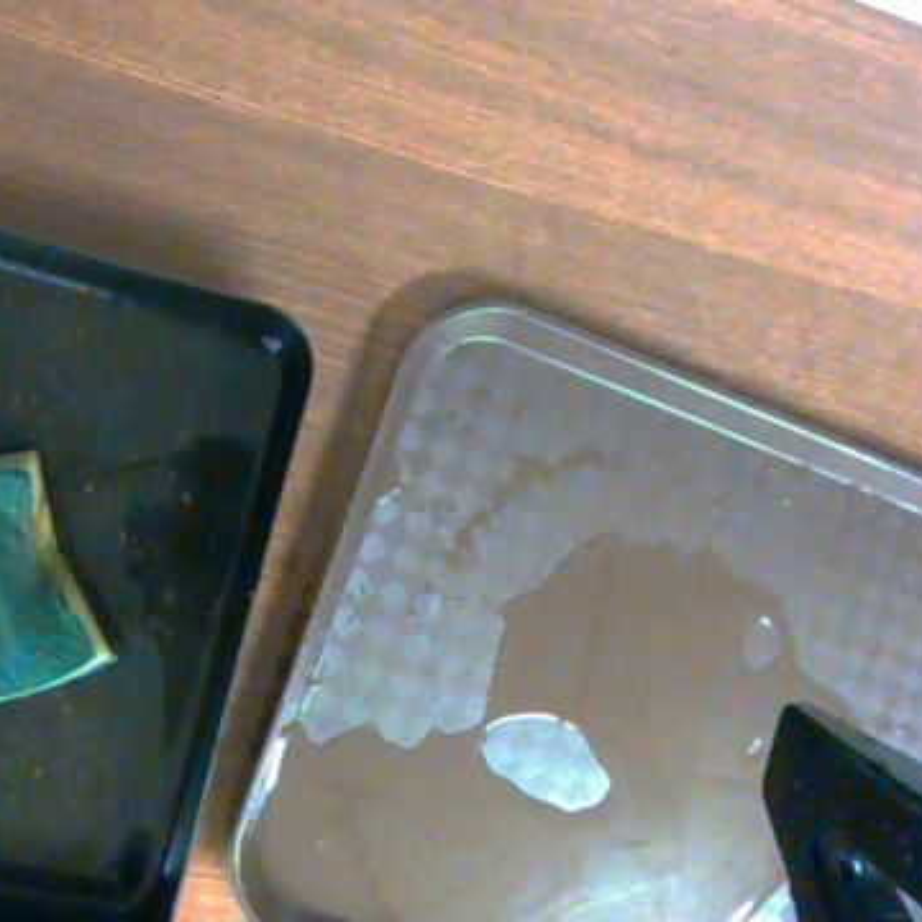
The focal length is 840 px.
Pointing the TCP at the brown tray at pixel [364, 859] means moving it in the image down.
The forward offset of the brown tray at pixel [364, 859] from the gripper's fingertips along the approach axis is 0.19 metres.
